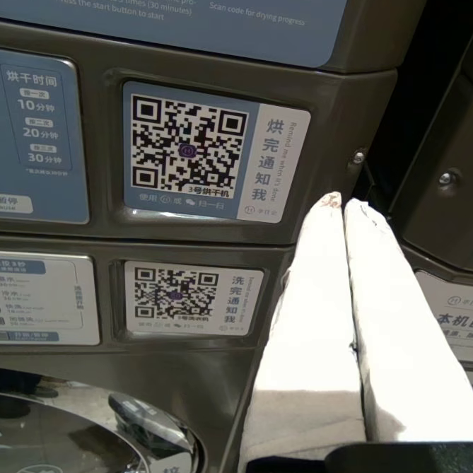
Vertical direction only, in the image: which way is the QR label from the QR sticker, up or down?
down
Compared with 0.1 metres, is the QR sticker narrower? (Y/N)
Y
